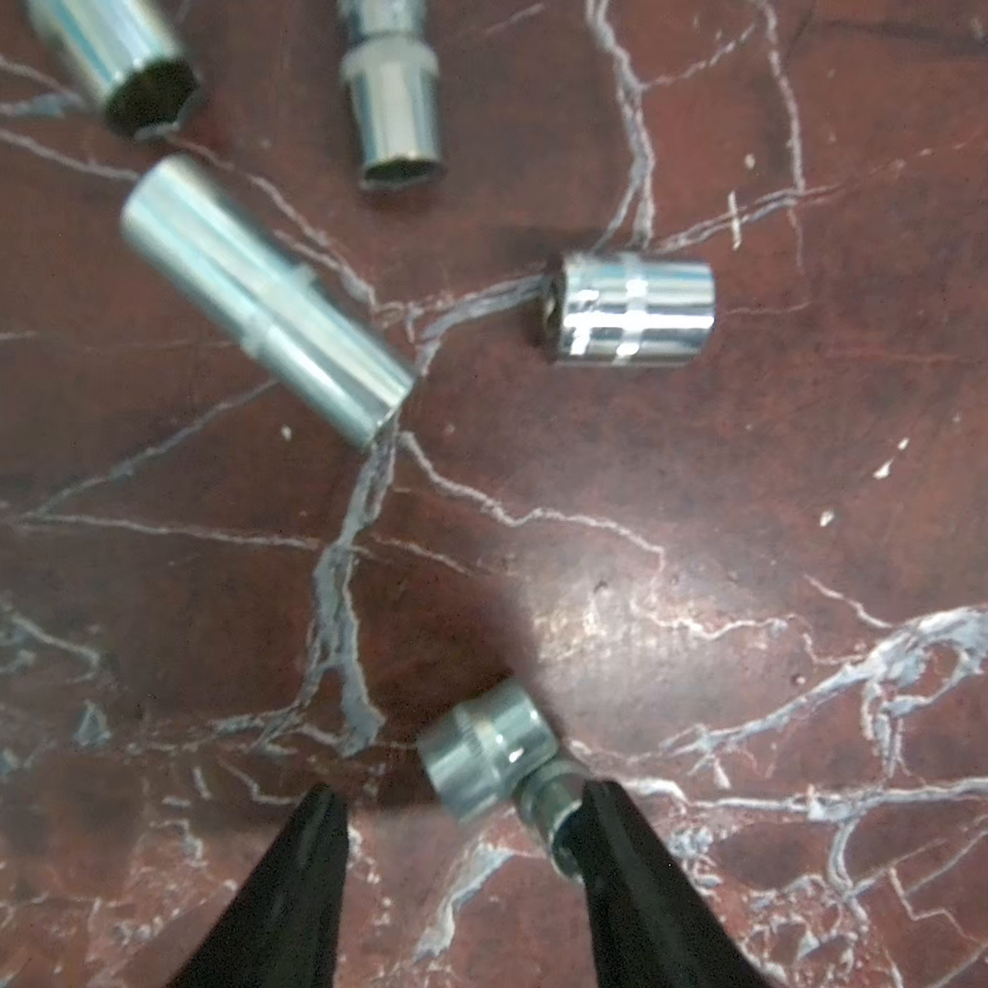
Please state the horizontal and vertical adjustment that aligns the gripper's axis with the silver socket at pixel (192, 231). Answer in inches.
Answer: 1.6 in to the left, then 3.3 in up.
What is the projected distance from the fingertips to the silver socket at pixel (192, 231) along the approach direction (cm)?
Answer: 2.7 cm.
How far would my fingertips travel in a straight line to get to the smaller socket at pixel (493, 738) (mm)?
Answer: 12 mm.
